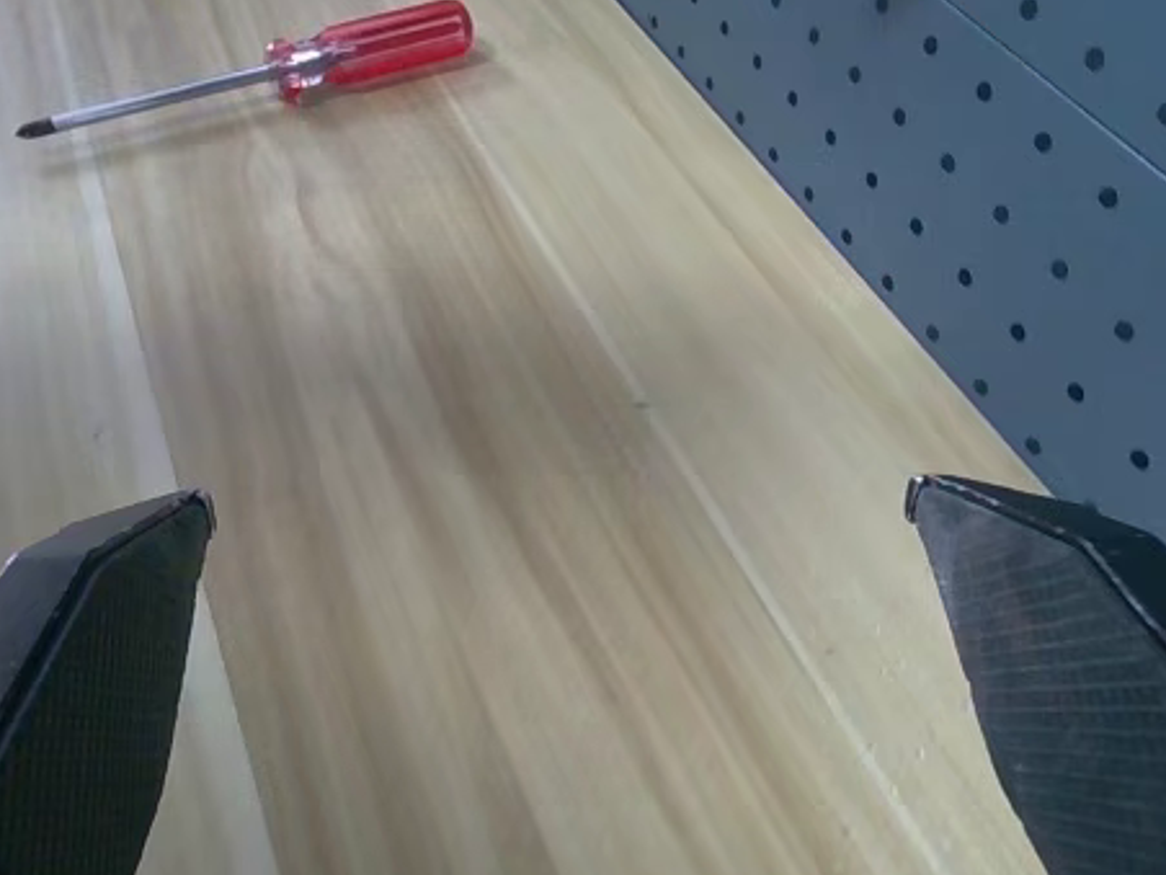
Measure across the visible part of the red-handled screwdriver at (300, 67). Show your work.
Physical size ≈ 18.0 cm
Opposite edges: (28, 138), (470, 23)
Apparent size = √((470 − 28)² + (138 − 23)²) = 457 px
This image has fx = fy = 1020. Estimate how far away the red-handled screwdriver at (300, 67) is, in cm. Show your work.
Distance from the camera = focal length × physical size / apparent size = 1020 × 18.0 / 457 = 40.2 cm
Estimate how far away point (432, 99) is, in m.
0.41
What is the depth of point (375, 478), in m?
0.29
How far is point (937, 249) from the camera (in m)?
0.31
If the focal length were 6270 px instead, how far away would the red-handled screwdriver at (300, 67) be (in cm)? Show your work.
Distance from the camera = focal length × physical size / apparent size = 6270 × 18.0 / 457 = 247.0 cm
